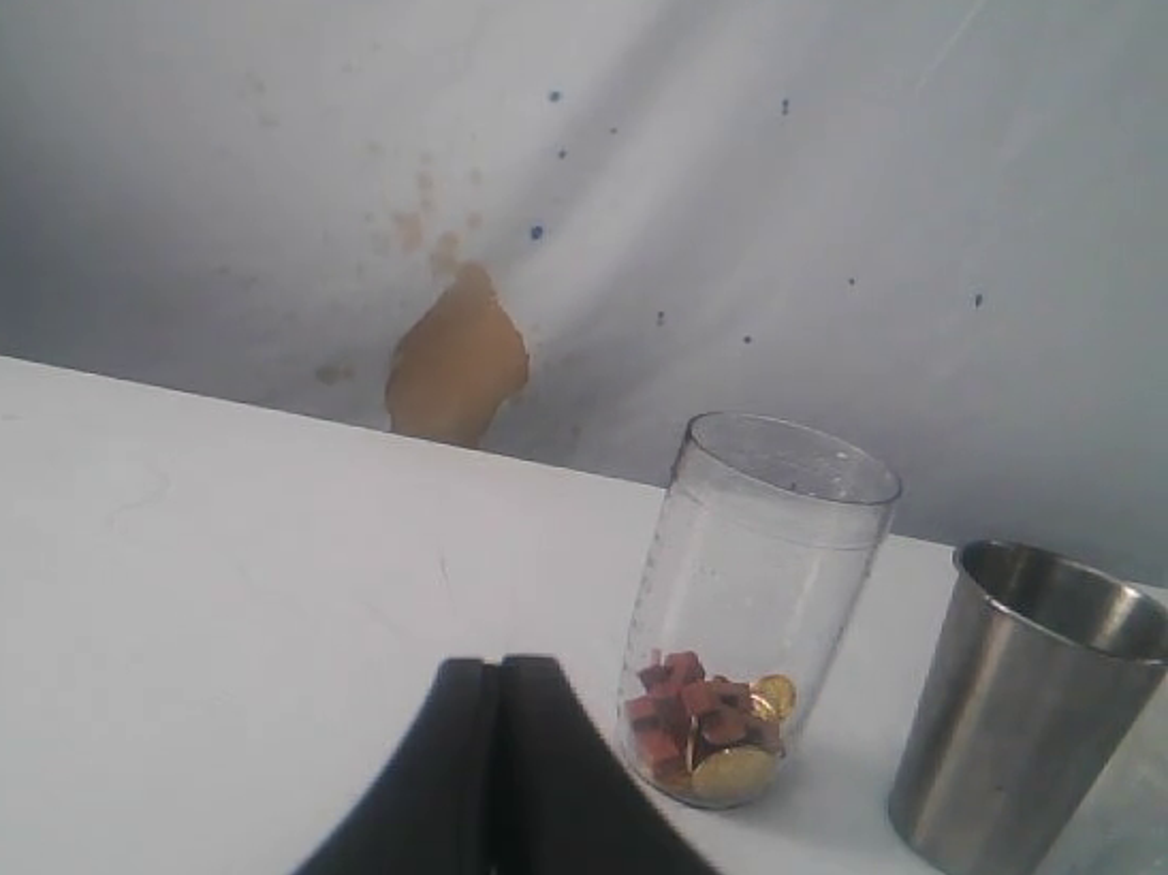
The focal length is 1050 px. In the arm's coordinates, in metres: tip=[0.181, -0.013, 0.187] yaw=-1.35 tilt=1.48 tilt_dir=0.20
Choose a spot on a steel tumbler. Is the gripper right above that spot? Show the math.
Steel tumbler: pixel (1019, 709)
Going straight down, the gripper lands: below the image
Error right in the image ≈ 0.238 m
Error up in the image ≈ 0.219 m
Image right, in the arm's axes = (cos(yaw), sin(yaw)) = (cos(-1.35), sin(-1.35)) = (0.219, -0.976)
Image up, in the arm's axes = (-sin(yaw), cos(yaw)) = (0.976, 0.219)
Move = error right × image right + error up × image up = 0.238 × (0.219, -0.976) + 0.219 × (0.976, 0.219) = (0.266, -0.184) m
Target = tip + move = (0.181, -0.013) + (0.266, -0.184) = (0.447, -0.197) m
Distance to move = √(0.266² + (-0.184)²) = 0.323 m
Lined up (within 0.02 m)? 0.323 ≥ 0.02, so no
